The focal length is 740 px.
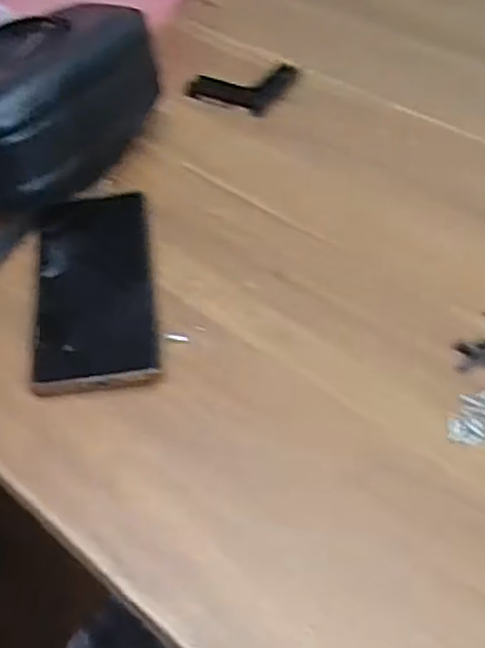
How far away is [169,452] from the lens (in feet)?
1.249

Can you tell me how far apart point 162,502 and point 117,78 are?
307mm

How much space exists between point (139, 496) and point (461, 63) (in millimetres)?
512

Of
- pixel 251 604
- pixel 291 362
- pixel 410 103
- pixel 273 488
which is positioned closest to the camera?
pixel 251 604

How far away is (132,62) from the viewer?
0.528 metres

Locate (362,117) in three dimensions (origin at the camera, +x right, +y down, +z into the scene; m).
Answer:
(0.093, -0.162, 0.596)

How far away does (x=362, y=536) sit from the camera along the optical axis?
351 mm

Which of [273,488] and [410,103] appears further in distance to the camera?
[410,103]

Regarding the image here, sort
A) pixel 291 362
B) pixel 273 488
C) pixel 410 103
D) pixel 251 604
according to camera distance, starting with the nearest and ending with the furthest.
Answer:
pixel 251 604 < pixel 273 488 < pixel 291 362 < pixel 410 103

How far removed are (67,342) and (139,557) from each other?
0.516 meters

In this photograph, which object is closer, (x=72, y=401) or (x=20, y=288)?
(x=72, y=401)

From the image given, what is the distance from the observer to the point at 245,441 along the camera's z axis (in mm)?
390

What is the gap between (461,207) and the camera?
53.0 cm

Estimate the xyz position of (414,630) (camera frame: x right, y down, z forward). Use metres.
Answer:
(0.075, 0.133, 0.319)

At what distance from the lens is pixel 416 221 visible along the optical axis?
513 millimetres

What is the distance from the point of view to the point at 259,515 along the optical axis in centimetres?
36.0

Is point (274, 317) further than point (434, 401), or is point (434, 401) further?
point (274, 317)

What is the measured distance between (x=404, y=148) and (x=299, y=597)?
36.5 centimetres

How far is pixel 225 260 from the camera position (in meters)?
0.475

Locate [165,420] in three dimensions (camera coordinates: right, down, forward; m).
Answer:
(-0.042, 0.052, 0.394)

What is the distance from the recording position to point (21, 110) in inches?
18.72

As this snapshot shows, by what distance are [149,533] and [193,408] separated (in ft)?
0.259

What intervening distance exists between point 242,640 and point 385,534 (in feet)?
0.279
